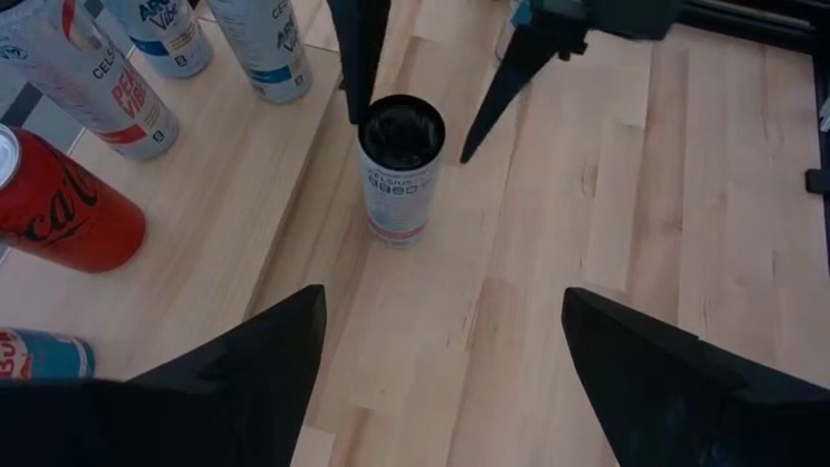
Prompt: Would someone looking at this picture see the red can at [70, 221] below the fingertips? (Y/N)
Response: N

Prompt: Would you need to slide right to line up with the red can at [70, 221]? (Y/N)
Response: N

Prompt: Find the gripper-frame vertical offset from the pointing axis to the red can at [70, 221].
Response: down by 24mm

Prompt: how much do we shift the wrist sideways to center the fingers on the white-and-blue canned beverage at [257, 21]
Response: left by 126mm

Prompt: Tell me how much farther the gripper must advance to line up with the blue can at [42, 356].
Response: around 123mm

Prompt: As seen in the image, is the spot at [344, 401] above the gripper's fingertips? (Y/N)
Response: N

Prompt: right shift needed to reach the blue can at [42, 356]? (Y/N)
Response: N

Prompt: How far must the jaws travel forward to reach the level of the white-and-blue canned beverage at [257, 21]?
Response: around 235mm

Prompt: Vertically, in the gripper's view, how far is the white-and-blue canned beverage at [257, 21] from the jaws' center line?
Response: up by 99mm

